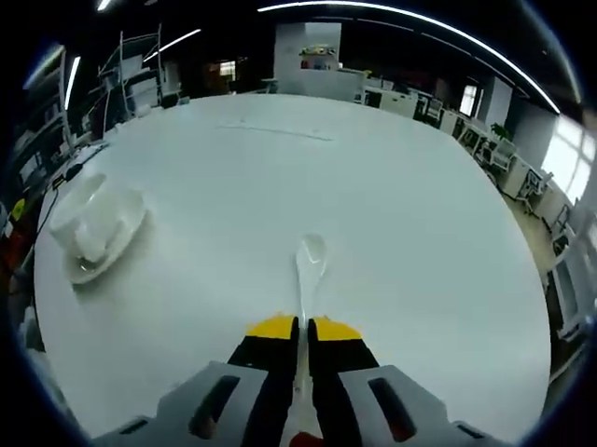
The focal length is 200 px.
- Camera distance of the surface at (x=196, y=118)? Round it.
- 0.52 m
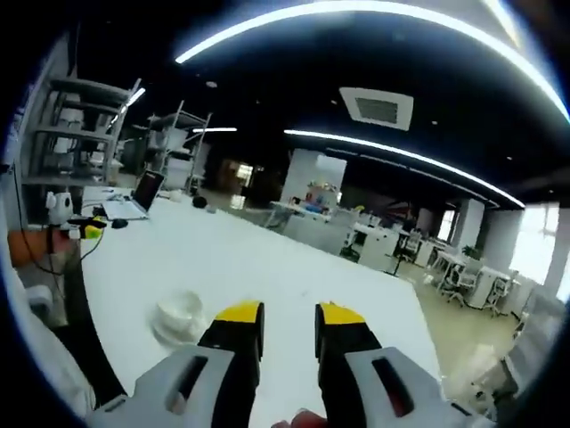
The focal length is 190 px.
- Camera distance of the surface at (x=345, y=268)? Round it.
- 0.95 m
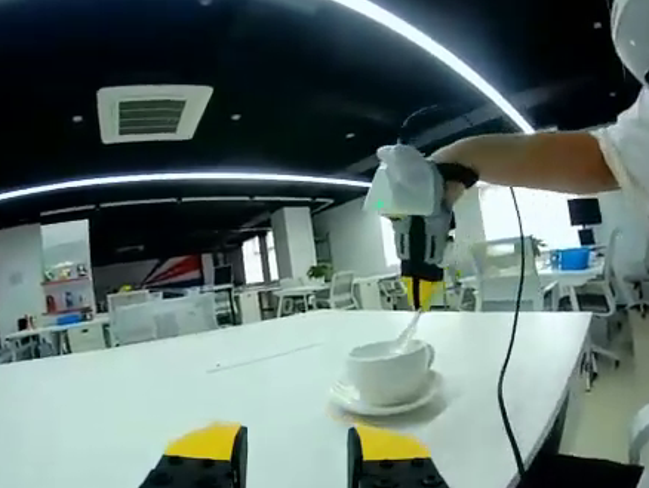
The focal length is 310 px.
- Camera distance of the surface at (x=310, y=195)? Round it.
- 6.19 m
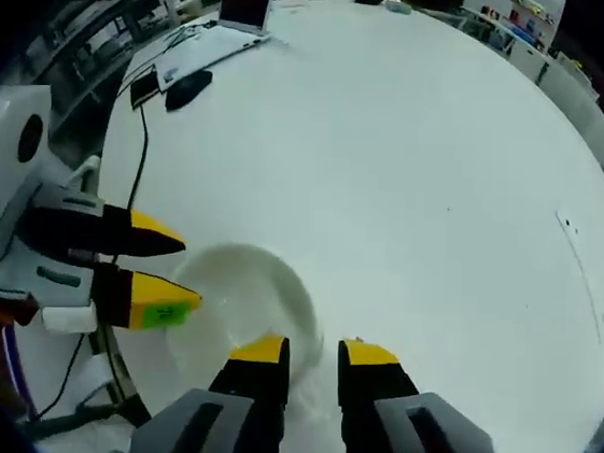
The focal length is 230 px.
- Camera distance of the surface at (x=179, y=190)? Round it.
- 0.23 m
